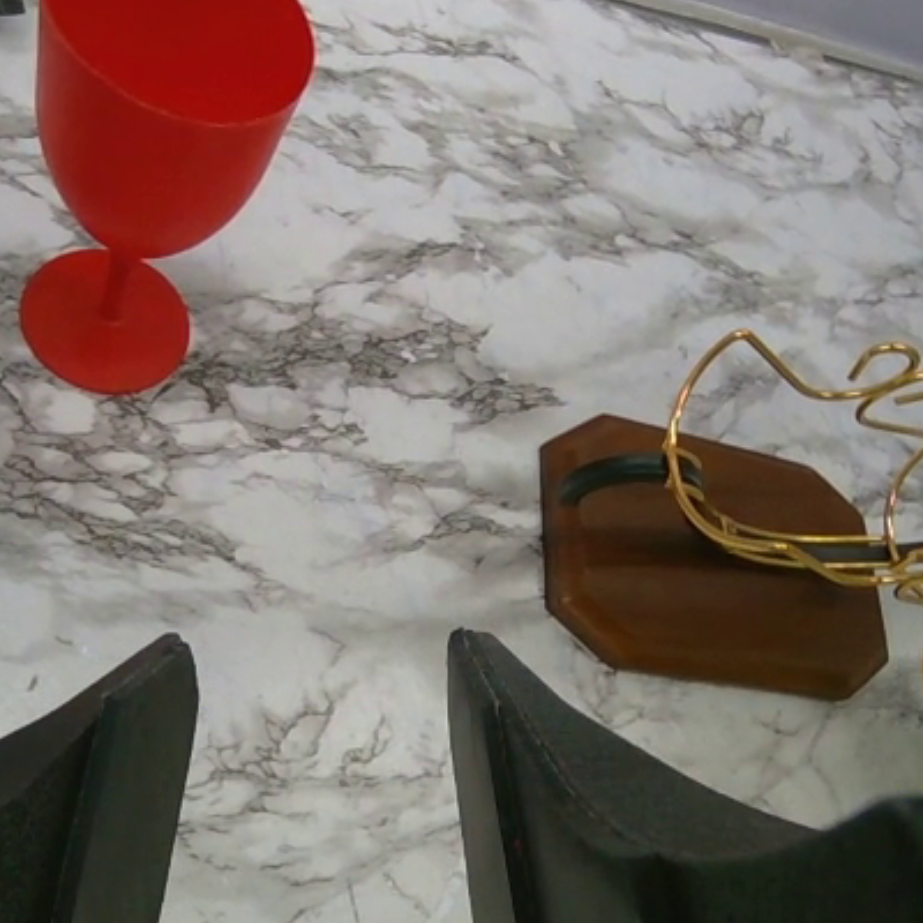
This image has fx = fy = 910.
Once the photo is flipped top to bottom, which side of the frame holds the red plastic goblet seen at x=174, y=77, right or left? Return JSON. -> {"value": "left"}
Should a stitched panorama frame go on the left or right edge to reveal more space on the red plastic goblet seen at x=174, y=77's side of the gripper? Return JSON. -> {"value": "left"}
